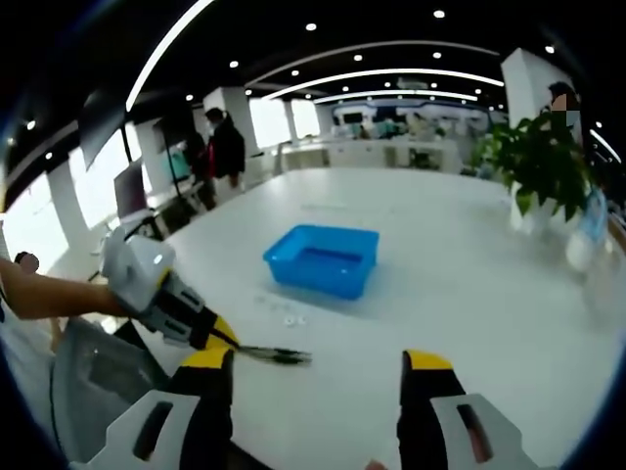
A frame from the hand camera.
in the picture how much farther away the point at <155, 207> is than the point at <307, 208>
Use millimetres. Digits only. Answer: 913
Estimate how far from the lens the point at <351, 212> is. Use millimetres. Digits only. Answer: 561
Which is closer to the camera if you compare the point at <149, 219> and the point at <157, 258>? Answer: point at <157, 258>
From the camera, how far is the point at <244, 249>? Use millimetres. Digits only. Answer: 481
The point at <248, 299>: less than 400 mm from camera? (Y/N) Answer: Y
